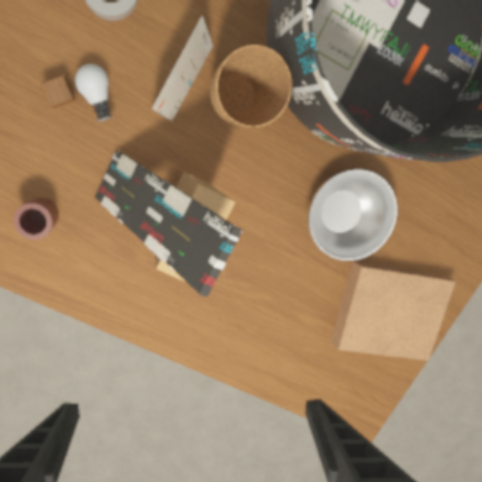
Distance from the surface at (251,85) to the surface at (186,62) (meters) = 0.085
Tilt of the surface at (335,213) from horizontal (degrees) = 0
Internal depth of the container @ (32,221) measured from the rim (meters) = 0.040
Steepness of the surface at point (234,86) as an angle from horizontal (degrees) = 0
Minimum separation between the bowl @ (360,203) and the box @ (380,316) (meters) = 0.014
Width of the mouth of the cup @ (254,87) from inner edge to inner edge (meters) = 0.062
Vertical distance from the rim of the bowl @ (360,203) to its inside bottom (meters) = 0.030
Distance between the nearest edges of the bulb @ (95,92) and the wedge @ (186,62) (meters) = 0.039
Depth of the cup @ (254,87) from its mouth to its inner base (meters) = 0.084
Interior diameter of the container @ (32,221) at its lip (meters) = 0.025
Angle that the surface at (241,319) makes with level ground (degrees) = 0
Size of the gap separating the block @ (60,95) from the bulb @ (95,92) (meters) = 0.007
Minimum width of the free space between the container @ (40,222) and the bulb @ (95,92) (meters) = 0.093
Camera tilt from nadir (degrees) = 18
